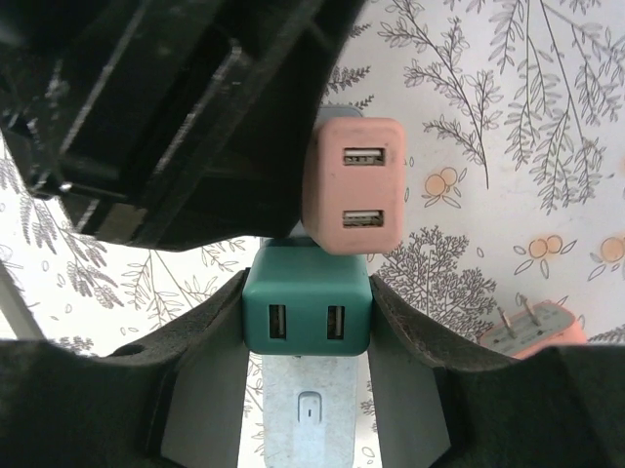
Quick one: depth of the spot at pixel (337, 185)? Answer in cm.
10.7

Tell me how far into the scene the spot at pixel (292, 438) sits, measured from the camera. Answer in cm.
17.6

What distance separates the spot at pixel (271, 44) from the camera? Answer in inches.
2.9

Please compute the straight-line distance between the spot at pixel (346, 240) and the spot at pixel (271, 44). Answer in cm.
5.7

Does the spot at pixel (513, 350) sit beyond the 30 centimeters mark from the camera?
No

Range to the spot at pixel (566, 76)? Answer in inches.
6.8

